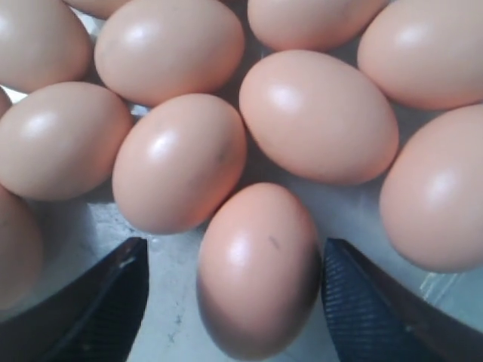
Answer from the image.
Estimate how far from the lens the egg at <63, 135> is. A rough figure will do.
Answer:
About 12 cm.
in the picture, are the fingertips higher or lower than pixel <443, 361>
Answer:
Higher.
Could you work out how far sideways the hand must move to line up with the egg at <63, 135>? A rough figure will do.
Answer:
6 cm left.
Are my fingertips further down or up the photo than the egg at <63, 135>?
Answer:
Down.
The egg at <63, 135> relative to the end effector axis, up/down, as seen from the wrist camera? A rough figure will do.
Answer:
4 cm up.
